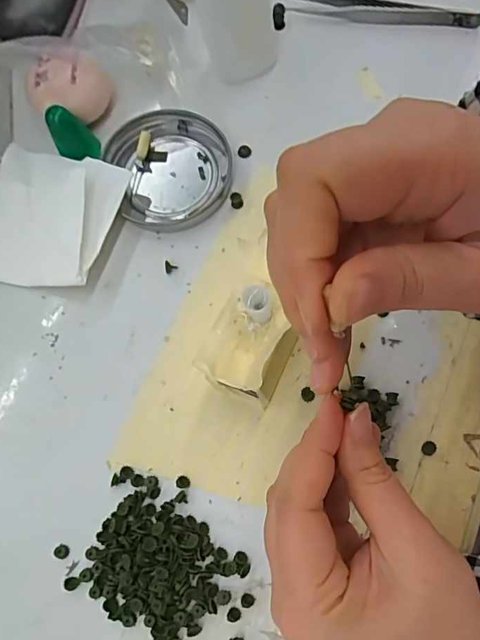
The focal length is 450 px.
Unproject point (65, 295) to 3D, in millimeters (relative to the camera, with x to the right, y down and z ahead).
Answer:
(-97, -7, 301)

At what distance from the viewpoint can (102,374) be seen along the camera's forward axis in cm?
27.6

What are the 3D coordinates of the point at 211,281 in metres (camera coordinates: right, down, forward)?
(-0.012, -0.017, 0.286)

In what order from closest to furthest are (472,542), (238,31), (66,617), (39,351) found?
(472,542)
(66,617)
(39,351)
(238,31)

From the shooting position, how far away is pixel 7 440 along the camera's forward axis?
0.270 meters

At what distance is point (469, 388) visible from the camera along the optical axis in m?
0.226

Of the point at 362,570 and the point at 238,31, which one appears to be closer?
the point at 362,570

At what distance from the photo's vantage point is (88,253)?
29.1 centimetres

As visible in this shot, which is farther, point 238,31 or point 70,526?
point 238,31

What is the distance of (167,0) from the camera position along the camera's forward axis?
381 mm

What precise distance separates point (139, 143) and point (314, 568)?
28.2cm

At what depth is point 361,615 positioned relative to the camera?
0.127 m

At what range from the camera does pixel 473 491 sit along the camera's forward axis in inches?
8.02

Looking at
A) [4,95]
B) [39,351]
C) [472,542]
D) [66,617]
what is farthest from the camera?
[4,95]

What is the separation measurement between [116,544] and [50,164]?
231mm

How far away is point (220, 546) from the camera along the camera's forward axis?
0.220 m

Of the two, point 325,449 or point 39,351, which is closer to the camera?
point 325,449

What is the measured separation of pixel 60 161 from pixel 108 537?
0.225 metres

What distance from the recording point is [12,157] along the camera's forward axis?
1.115ft

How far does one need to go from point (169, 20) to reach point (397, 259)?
1.021ft

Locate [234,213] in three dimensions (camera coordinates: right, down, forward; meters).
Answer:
(0.002, -0.058, 0.299)

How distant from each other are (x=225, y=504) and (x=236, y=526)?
1.3 centimetres

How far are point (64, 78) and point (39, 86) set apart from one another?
16mm
